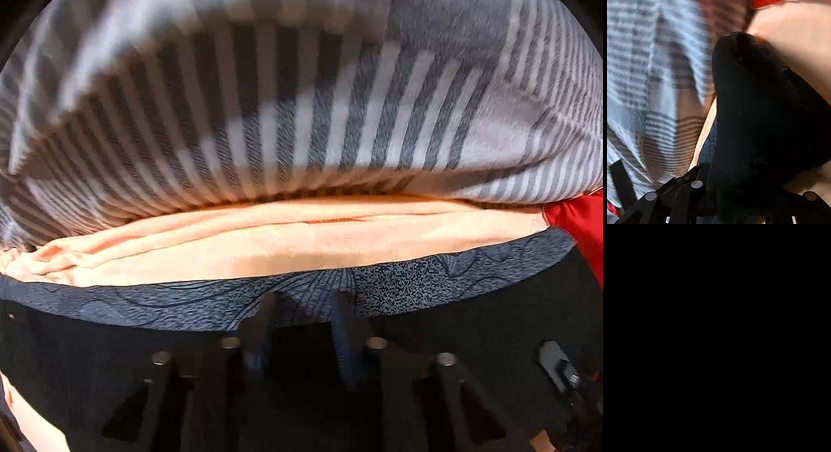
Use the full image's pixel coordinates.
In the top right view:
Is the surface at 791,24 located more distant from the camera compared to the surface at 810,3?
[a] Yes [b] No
[a] Yes
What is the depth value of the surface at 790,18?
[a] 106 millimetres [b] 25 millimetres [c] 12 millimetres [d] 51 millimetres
[a] 106 millimetres
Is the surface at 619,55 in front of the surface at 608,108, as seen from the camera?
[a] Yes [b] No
[a] Yes
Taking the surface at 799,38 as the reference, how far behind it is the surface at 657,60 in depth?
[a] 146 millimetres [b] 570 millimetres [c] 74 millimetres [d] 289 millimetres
[c] 74 millimetres
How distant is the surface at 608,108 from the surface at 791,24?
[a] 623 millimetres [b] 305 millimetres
[b] 305 millimetres
